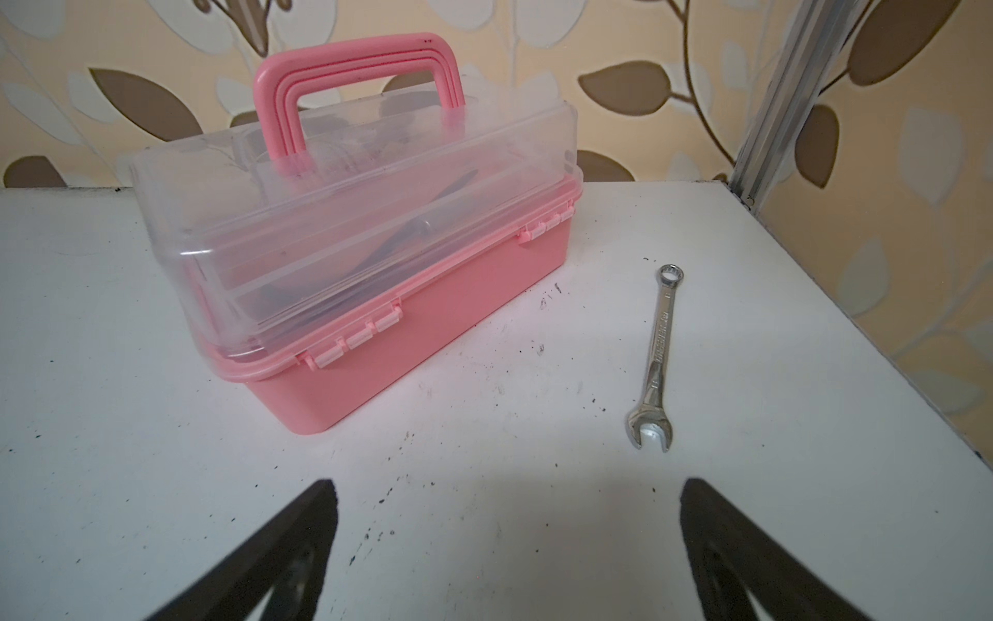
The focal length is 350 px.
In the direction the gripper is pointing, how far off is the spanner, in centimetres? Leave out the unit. 15.1
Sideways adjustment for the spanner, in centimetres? 11.0 to the right
